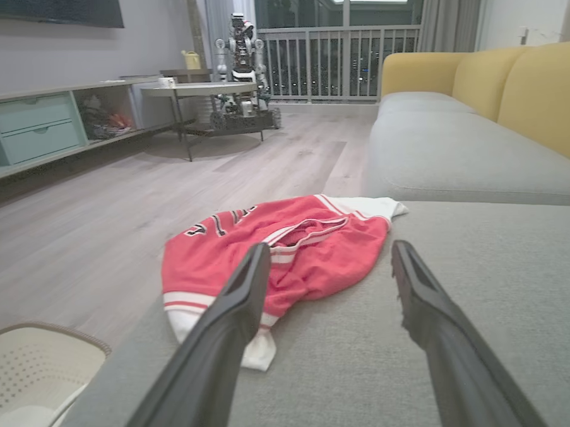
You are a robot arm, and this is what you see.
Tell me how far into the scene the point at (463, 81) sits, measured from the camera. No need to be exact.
about 85 inches
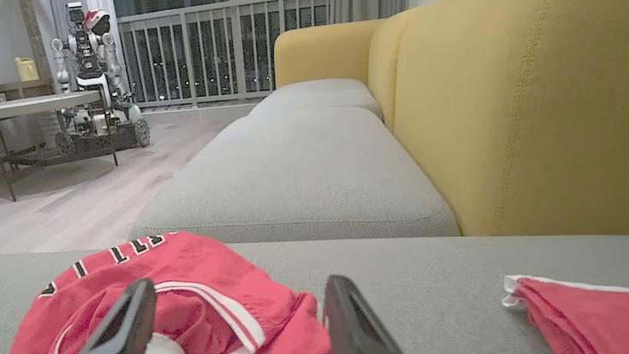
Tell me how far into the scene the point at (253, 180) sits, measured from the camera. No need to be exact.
about 31 inches
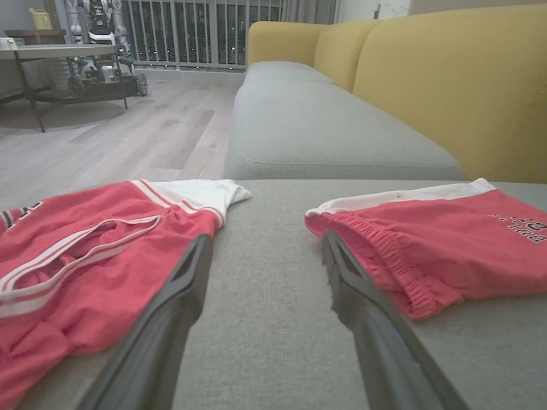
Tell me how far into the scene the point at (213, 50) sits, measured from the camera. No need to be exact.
about 142 inches
